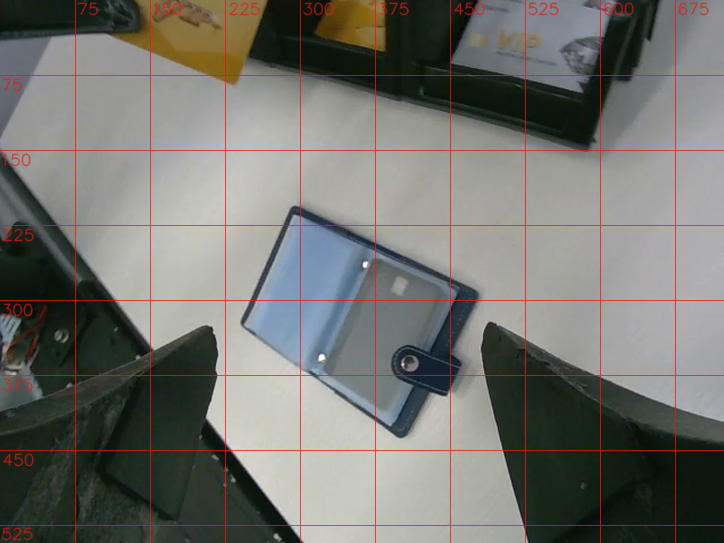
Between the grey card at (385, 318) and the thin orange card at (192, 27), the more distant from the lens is the grey card.
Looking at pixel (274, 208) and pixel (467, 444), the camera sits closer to pixel (467, 444).
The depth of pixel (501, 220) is 28 centimeters.
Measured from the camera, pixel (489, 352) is 14 centimeters away.
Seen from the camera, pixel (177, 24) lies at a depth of 23 centimeters.
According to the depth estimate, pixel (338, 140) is 34 centimeters from the camera.
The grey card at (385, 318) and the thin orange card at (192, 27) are 20 centimeters apart.
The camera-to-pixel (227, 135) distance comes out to 40 centimeters.
